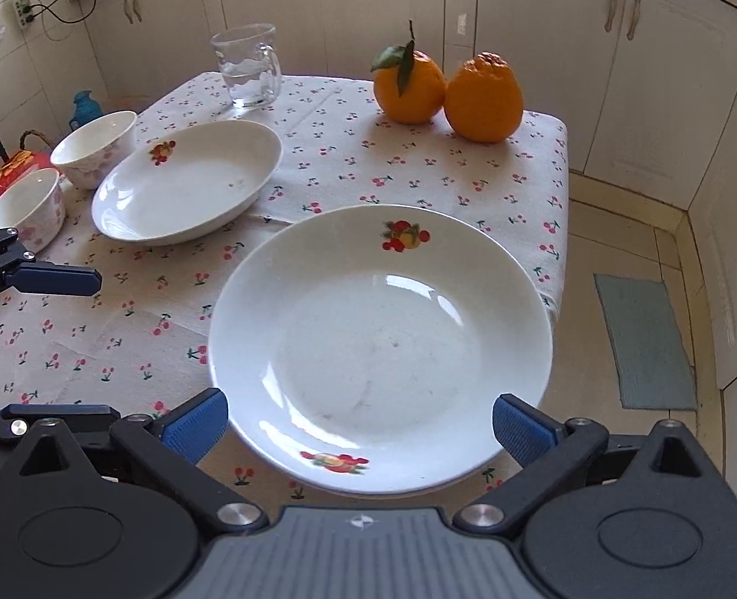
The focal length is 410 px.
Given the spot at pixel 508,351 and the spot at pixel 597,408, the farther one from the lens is the spot at pixel 597,408.
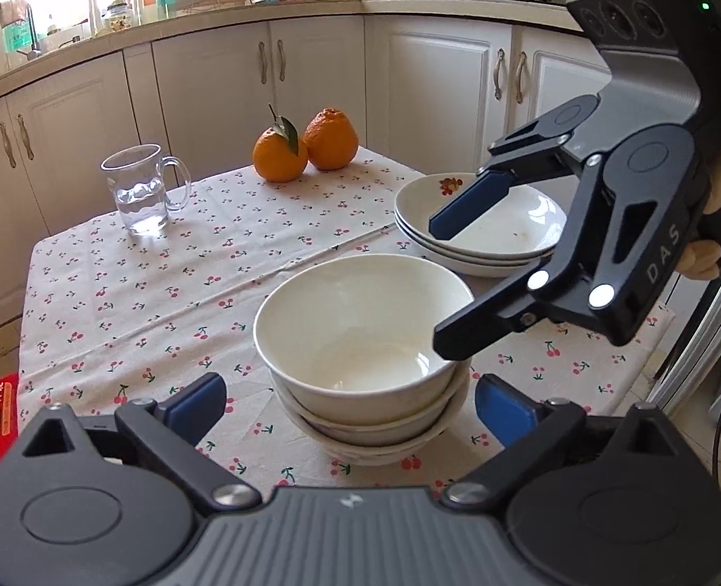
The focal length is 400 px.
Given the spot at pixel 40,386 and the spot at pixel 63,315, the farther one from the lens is the spot at pixel 63,315.
